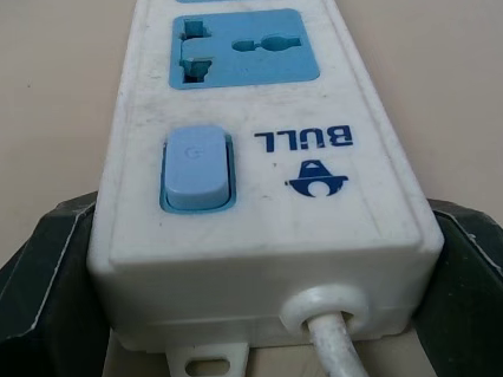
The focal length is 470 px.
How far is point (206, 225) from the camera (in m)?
0.073
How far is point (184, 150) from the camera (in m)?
0.080
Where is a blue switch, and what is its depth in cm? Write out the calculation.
Position in the image: (196, 168)
Edges: (164, 168), (229, 168)
Apparent span = 229 - 164 = 65 px
Physical span ≈ 1.1 cm
Distance from the camera = focal length * physical span / apparent span = 470 * 1.1 / 65 = 8.0 cm
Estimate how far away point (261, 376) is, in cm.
9.0
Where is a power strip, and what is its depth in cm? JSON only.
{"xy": [262, 207], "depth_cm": 7.5}
